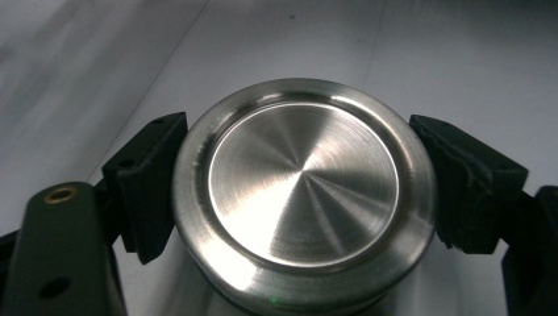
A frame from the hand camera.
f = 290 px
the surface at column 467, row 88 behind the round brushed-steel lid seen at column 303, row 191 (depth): 0.05 m
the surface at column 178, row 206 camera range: 0.07 m
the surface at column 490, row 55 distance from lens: 0.14 m
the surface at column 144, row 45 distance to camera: 0.14 m
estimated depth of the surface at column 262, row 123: 0.08 m
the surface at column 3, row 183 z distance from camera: 0.11 m
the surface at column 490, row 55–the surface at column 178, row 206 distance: 0.16 m
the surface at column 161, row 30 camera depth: 0.14 m
